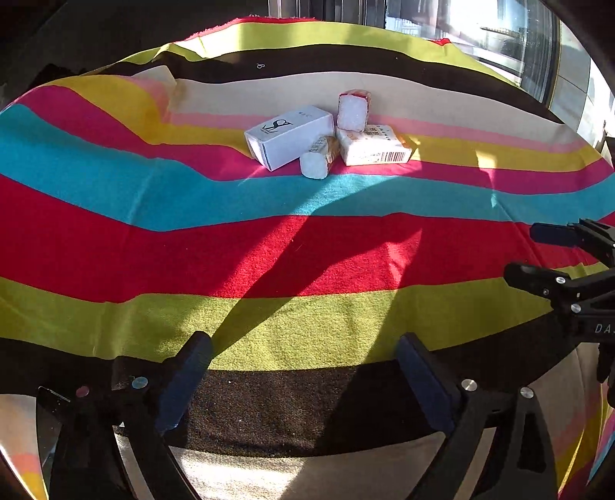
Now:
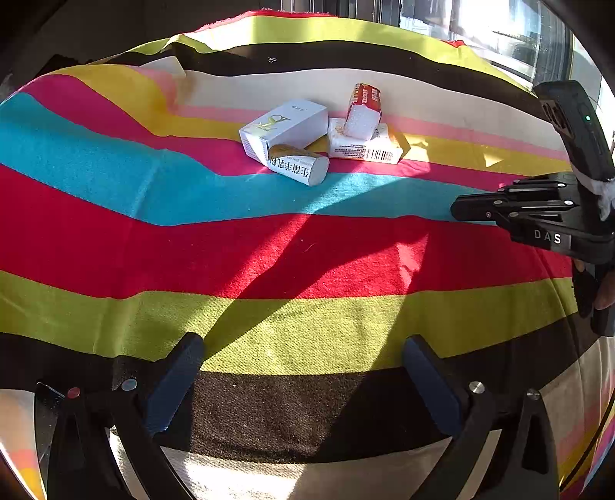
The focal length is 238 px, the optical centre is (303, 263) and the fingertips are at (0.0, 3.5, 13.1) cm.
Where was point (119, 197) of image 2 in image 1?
[115, 205]
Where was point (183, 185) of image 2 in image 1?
[177, 192]
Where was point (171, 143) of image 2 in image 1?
[164, 151]
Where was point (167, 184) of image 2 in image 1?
[161, 191]
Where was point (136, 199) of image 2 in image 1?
[132, 206]
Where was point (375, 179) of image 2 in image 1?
[364, 180]
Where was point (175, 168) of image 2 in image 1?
[169, 175]
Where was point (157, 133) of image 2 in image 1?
[150, 141]
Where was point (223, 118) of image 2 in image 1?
[214, 124]
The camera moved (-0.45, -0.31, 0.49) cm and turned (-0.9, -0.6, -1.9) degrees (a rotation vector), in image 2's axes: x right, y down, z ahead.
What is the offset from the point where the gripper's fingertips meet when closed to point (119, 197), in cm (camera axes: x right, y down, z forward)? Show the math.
In image 1: (115, 205)
Lens distortion: too large to triangulate
Depth by eye: about 14.3 cm
Right of the camera: about -14.8 cm
Down from the camera: about -5.3 cm
Offset = (right, down, depth) - fingertips = (-14.8, -5.3, 14.3) - (0.0, 3.5, 13.1) = (-14.8, -8.8, 1.2) cm
Would the fingertips close on that exact spot? no
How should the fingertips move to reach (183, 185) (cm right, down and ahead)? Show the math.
In image 1: (177, 192)
Lens distortion: too large to triangulate
Depth by eye: about 18.7 cm
Right of the camera: about -10.9 cm
Down from the camera: about -7.0 cm
Offset = (right, down, depth) - fingertips = (-10.9, -7.0, 18.7) - (0.0, 3.5, 13.1) = (-10.9, -10.5, 5.6) cm
Would the fingertips close on that exact spot? no
